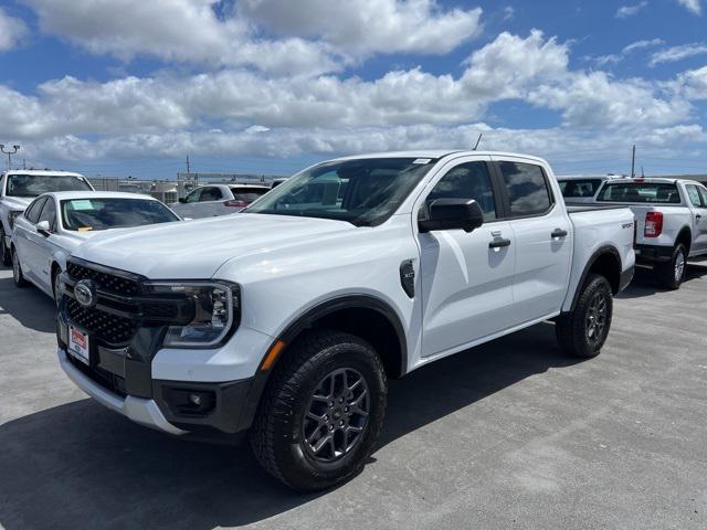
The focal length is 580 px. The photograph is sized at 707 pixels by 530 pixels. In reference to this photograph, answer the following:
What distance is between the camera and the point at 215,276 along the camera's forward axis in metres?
2.70

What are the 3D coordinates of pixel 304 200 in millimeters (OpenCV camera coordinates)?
(-369, -485, 4320)

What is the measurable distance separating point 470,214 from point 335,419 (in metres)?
1.43

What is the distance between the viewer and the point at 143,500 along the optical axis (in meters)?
3.06

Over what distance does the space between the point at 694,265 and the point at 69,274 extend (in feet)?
45.0

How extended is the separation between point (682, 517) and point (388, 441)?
5.53ft

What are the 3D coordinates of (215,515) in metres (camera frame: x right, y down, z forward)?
(-0.70, 1.28, 2.94)

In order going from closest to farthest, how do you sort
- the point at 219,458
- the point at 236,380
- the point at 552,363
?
the point at 236,380
the point at 219,458
the point at 552,363

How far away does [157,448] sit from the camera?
3.65 meters

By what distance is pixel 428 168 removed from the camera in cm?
394

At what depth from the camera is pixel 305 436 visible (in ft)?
9.94

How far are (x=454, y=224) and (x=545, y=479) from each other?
1.57 metres

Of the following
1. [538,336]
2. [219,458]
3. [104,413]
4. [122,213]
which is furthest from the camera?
[122,213]

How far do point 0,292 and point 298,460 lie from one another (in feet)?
25.2

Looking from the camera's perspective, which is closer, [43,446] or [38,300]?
[43,446]

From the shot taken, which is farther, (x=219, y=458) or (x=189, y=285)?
(x=219, y=458)

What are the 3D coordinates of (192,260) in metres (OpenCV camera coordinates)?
(-0.78, -0.02, 2.80)

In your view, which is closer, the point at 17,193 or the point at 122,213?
the point at 122,213

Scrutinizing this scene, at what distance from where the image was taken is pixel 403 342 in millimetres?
3490

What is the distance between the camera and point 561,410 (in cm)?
434

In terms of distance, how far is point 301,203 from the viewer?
14.1 ft

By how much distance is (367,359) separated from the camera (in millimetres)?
3213

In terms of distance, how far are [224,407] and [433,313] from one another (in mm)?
1562
